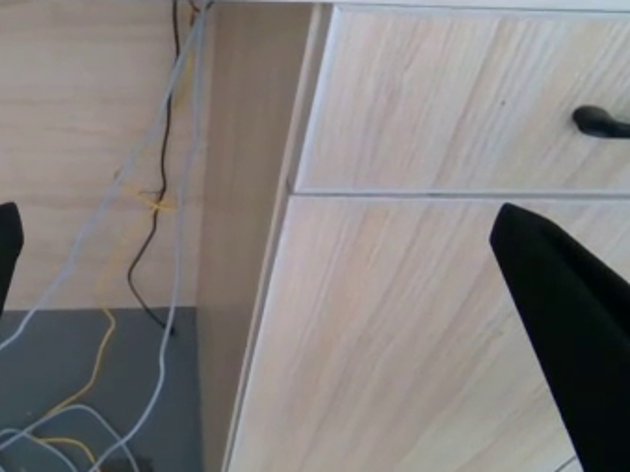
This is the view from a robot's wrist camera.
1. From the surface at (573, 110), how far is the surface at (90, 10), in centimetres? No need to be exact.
69 centimetres
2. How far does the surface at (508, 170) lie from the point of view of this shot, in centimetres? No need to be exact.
45 centimetres
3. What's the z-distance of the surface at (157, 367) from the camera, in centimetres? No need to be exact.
129 centimetres
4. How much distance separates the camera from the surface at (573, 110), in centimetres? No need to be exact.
42 centimetres
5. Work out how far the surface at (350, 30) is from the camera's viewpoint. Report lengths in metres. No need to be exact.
0.36 metres
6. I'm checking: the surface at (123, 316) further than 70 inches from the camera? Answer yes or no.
no
